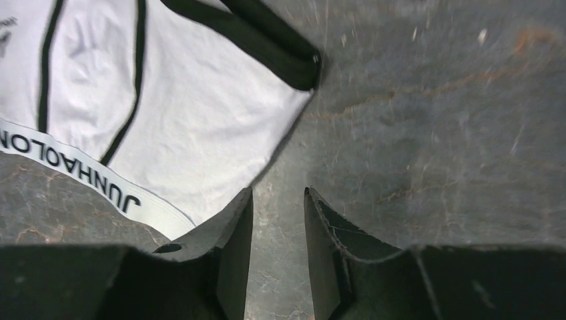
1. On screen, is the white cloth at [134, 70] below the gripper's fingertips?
No.
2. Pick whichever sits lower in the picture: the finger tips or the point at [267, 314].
In the picture, the point at [267, 314] appears lower than the finger tips.
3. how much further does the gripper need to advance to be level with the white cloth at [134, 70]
Around 4.7 inches forward.
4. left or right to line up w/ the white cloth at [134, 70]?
The answer is left.
